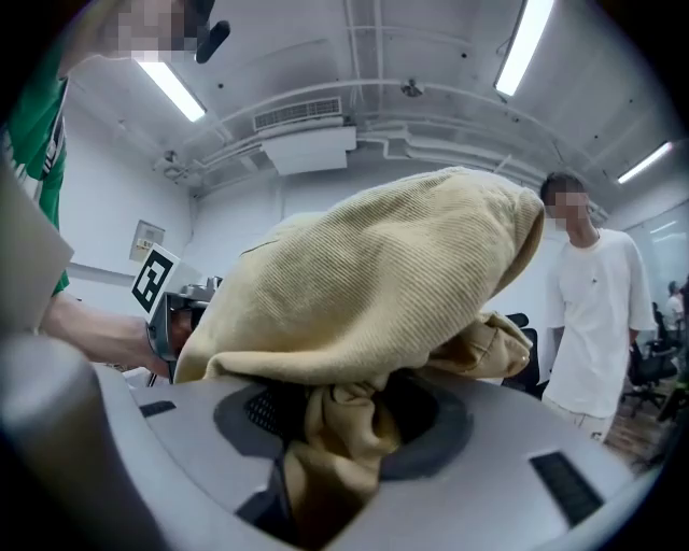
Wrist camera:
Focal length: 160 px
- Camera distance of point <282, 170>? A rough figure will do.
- 1.7 metres
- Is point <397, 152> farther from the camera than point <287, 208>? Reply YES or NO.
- NO
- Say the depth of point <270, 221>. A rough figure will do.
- 1.9 metres
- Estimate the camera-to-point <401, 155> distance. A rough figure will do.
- 1.4 metres
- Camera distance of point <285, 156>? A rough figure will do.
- 1.5 metres
